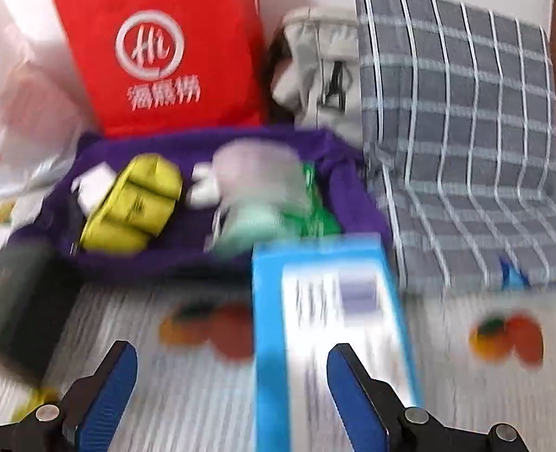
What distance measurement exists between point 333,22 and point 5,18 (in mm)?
403

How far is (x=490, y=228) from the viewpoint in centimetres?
28.2

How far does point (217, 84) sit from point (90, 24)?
18.0 cm

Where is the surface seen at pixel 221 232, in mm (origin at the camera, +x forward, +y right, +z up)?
(249, -42, -5)

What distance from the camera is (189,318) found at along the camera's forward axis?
0.25 m

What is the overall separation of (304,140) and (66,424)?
36.8 cm

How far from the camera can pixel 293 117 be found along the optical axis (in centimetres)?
43.7

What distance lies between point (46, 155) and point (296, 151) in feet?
1.12

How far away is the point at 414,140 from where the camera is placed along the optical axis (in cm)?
31.1

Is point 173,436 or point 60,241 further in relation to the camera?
point 60,241

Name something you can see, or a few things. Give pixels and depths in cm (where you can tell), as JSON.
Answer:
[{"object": "red paper bag", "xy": [166, 39], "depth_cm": 32.4}, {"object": "whitish rubber glove", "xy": [252, 166], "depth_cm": 29.1}, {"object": "grey checked cushion", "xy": [459, 126], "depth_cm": 30.4}, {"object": "purple towel", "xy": [280, 144]}, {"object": "green packet", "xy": [315, 212], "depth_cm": 26.2}, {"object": "blue box", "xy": [321, 350]}]

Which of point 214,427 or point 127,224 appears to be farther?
point 127,224

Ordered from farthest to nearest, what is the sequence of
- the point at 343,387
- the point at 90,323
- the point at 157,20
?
the point at 157,20, the point at 90,323, the point at 343,387

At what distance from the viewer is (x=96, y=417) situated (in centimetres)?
6.7

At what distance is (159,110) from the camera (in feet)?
1.28

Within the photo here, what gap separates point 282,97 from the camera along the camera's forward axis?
1.275ft

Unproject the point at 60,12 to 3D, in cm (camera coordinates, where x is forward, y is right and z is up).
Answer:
(28.6, -25.2, 27.8)

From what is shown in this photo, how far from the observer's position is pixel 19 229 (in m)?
0.28
